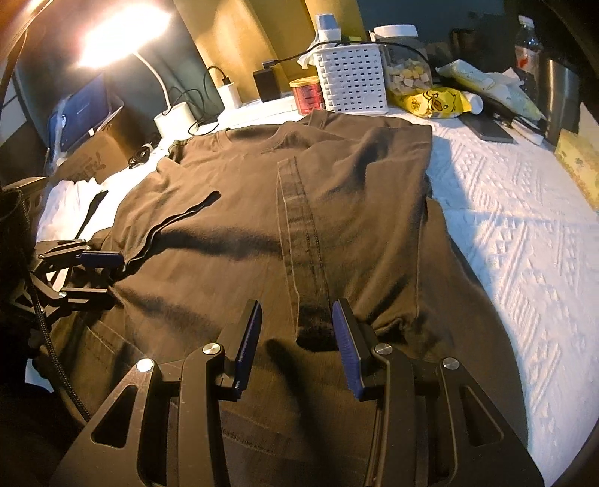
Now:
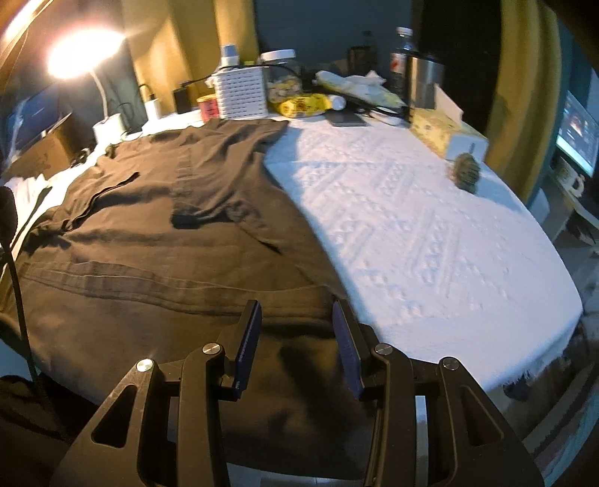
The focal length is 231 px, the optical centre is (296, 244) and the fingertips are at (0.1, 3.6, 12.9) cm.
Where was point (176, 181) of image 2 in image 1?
[286, 227]
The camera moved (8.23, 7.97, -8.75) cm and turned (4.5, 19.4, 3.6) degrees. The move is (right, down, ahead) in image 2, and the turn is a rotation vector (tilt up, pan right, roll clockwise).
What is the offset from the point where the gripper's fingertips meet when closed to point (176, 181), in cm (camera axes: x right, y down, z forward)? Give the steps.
Same point in image 1: (286, 227)
Lens distortion: too large to triangulate
Depth by eye ≈ 25.2 cm
Right of the camera ≈ -14.9 cm
Down from the camera ≈ -7.7 cm
From the fingertips = (right, down, depth) - fingertips = (-14.9, -7.7, 25.2) - (0.1, 3.6, 12.9) = (-15.0, -11.3, 12.3) cm
Between the fingers? no
